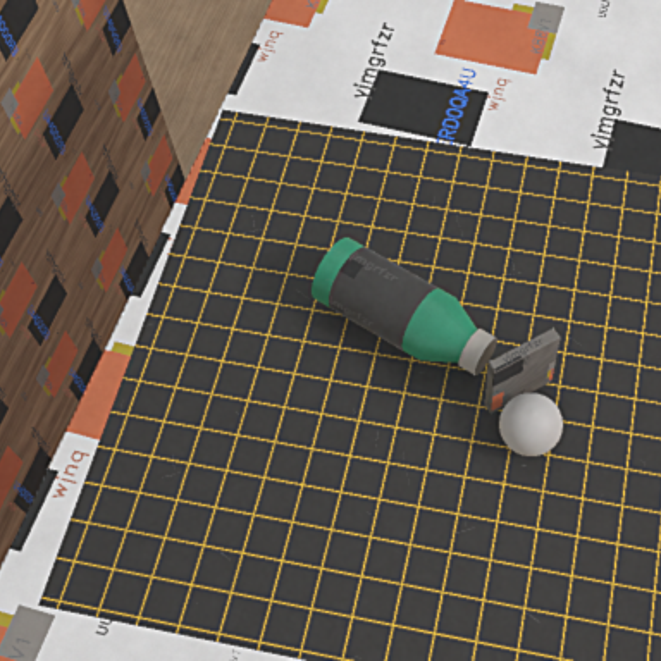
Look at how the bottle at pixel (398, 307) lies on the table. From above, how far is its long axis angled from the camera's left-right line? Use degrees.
36°
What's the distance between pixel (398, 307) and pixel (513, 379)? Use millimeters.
94mm
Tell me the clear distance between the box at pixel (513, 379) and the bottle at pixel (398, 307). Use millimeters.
15mm
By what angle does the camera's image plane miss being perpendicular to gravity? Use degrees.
29°
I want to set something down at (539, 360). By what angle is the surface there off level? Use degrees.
90°
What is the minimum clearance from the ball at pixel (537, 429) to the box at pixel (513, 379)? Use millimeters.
6mm
